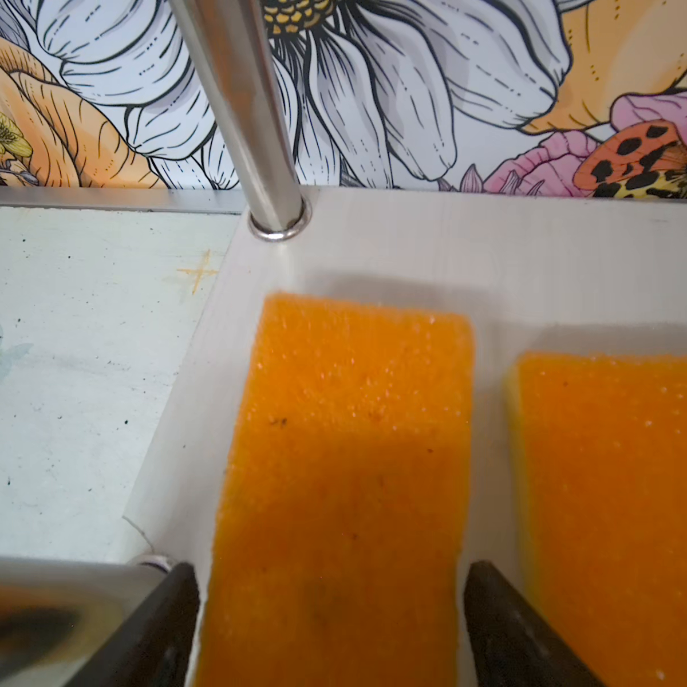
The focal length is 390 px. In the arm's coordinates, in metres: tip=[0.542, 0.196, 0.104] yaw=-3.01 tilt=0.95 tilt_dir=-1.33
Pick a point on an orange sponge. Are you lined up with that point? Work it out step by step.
Orange sponge: at (343, 504)
Going straight down, the gripper lands at: (334, 579)
Error right in the image: about 0.003 m
Error up in the image: about 0.016 m
Image right, in the arm's axes = (cos(yaw), sin(yaw)) = (cos(-3.01), sin(-3.01)) = (-0.991, -0.131)
Image up, in the arm's axes = (-sin(yaw), cos(yaw)) = (0.131, -0.991)
Move = error right * image right + error up * image up = 0.003 * (-0.991, -0.131) + 0.016 * (0.131, -0.991) = (-0.001, -0.016) m
Goal = tip + move = (0.542, 0.196) + (-0.001, -0.016) = (0.541, 0.180) m
Length of the move = sqrt((-0.001)^2 + (-0.016)^2) = 0.016 m
Lined up (within 0.02 m)? 0.016 < 0.02, so yes
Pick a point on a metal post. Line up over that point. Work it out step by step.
Metal post: at (221, 27)
Going straight down, the gripper lands at: (334, 579)
Error right in the image: about -0.026 m
Error up in the image: about 0.136 m
Image right, in the arm's axes = (cos(yaw), sin(yaw)) = (cos(-3.01), sin(-3.01)) = (-0.991, -0.131)
Image up, in the arm's axes = (-sin(yaw), cos(yaw)) = (0.131, -0.991)
Move = error right * image right + error up * image up = -0.026 * (-0.991, -0.131) + 0.136 * (0.131, -0.991) = (0.044, -0.131) m
Goal = tip + move = (0.542, 0.196) + (0.044, -0.131) = (0.586, 0.065) m
Length of the move = sqrt(0.044^2 + (-0.131)^2) = 0.138 m
Lined up to begin with (within 0.02 m)? 0.138 >= 0.02, so no
